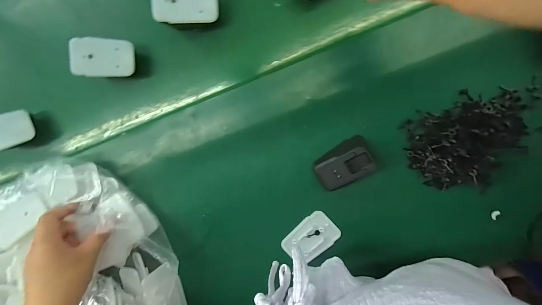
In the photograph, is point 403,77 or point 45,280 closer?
point 45,280

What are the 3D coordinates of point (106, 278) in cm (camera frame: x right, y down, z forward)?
(-21.5, 16.4, 31.6)

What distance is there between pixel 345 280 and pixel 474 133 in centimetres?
20.7

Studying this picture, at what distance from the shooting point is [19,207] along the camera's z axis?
0.990 feet

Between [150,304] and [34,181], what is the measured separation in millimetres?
207

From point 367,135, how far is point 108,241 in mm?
344

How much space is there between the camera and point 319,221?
0.299m

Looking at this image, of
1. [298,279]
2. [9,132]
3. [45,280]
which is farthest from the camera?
[9,132]

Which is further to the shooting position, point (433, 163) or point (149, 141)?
point (149, 141)

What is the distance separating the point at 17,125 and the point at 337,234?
0.479 metres

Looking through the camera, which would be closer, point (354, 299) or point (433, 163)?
point (354, 299)

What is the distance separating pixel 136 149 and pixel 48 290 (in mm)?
168

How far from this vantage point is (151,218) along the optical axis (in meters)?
0.322

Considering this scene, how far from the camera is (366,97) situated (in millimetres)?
305

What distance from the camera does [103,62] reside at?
0.931 feet

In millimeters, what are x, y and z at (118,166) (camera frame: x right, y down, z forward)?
(-208, 19, 331)

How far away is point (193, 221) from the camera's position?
0.320 m

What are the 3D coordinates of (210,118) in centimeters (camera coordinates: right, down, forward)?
(-7.3, -4.1, 29.5)

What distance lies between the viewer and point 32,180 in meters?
0.297

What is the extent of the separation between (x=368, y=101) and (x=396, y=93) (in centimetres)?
3.3

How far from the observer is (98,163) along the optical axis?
324mm

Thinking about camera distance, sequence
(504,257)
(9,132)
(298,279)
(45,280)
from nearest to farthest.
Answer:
(298,279)
(45,280)
(504,257)
(9,132)

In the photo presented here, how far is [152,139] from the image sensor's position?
314 mm
